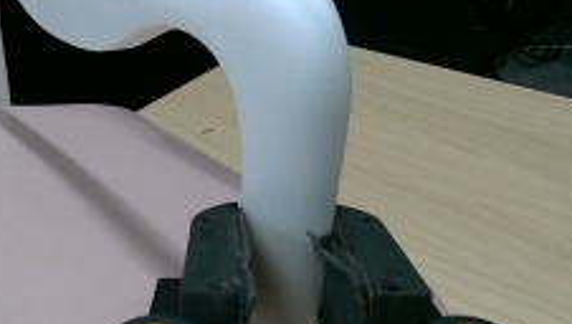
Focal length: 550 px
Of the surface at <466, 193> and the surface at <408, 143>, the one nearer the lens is the surface at <466, 193>.
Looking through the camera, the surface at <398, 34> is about 172 cm away.
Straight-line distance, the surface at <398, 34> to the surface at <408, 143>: 130 cm.
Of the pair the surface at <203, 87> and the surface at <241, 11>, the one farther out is the surface at <203, 87>.
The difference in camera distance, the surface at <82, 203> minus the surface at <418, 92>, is -41 cm.
